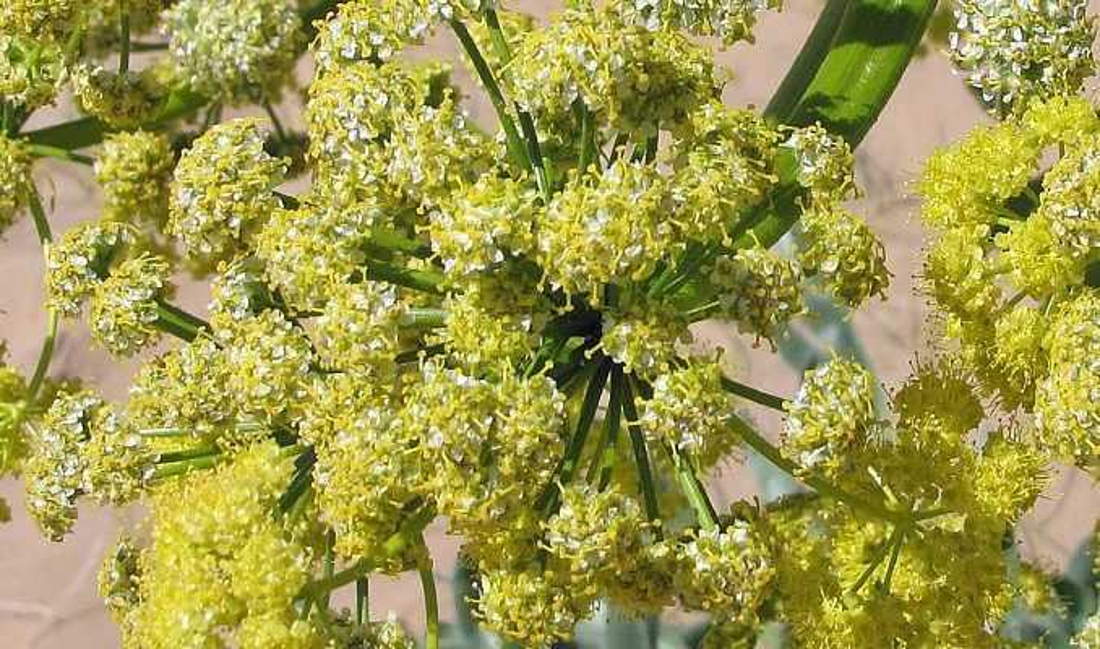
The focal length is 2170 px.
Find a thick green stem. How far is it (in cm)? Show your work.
Position in the image: (813, 479)
Opposite edges: (729, 421), (909, 524)
Size in pixels = sqrt((909 - 729)**2 + (524 - 421)**2) = 207 px
True size ~ 2.8 cm
Distance = focal length * true size / size in pixels = 2170 * 2.8 / 207 = 29.4 cm
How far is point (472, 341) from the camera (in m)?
0.278
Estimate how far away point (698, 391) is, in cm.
28.0
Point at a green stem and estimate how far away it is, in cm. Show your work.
Position in the image: (519, 111)
Opposite edges: (489, 8), (549, 203)
Size in pixels = sqrt((549 - 489)**2 + (203 - 8)**2) = 204 px
True size ~ 2.8 cm
Distance = focal length * true size / size in pixels = 2170 * 2.8 / 204 = 29.8 cm
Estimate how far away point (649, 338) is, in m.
0.278
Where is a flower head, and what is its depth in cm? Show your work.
Position in the image: (224, 190)
Opposite edges: (195, 255), (253, 120)
Size in pixels = sqrt((253 - 195)**2 + (255 - 120)**2) = 147 px
True size ~ 2.1 cm
Distance = focal length * true size / size in pixels = 2170 * 2.1 / 147 = 31.0 cm
